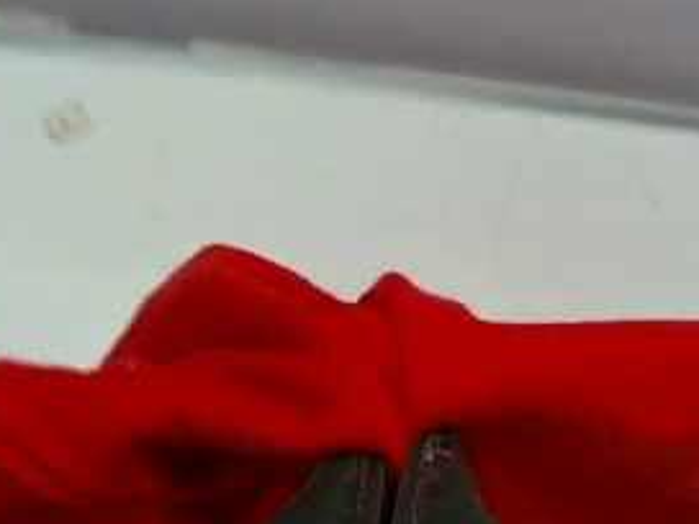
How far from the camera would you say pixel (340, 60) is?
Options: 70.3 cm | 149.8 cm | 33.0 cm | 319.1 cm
70.3 cm
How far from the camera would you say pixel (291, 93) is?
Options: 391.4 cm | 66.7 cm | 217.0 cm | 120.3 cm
66.7 cm
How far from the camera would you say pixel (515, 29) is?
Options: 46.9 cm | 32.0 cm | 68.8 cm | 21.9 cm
68.8 cm
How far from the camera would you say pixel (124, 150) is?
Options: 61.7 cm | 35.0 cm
61.7 cm
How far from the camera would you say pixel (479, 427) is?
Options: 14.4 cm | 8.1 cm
14.4 cm
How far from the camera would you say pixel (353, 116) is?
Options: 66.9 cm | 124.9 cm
66.9 cm
